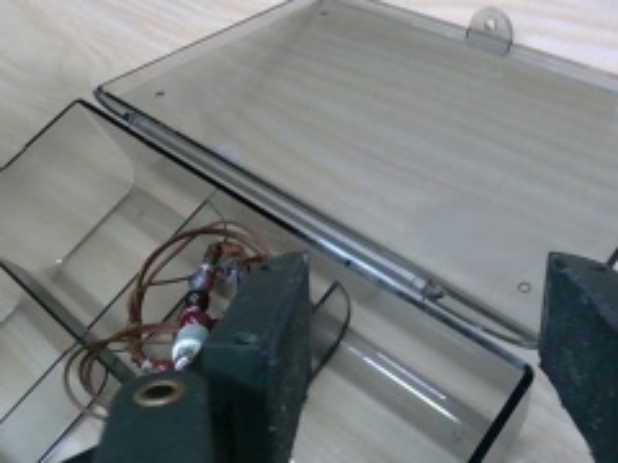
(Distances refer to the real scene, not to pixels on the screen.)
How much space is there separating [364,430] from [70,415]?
4.00 inches

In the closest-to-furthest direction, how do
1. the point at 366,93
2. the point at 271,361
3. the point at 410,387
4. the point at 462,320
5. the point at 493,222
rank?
the point at 271,361 < the point at 462,320 < the point at 410,387 < the point at 493,222 < the point at 366,93

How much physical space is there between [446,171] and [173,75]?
147 mm

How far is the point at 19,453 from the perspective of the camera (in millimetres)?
194

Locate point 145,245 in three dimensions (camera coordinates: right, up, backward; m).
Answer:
(-0.062, -0.006, -0.226)

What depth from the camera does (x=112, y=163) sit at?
231 millimetres

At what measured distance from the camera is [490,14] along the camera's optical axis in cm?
23.6

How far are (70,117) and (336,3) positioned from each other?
133 millimetres

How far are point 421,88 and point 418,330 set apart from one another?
0.349 ft

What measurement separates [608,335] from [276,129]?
185 mm

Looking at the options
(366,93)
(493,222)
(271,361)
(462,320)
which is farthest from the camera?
(366,93)

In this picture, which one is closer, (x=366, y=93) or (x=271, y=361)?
(x=271, y=361)

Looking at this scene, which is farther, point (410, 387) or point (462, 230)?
point (462, 230)

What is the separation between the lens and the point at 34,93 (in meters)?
0.307

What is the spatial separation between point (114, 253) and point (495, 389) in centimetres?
15.3

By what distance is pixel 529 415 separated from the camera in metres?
0.148

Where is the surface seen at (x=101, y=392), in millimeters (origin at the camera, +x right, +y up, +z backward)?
(-69, -54, -195)

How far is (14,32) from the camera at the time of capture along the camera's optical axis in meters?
0.347

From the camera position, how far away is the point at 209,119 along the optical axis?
0.835 feet

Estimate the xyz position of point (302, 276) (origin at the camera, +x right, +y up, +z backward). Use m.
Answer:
(-0.001, -0.008, -0.097)

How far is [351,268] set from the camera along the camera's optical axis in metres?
0.139

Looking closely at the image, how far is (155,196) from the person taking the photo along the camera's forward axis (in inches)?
9.33
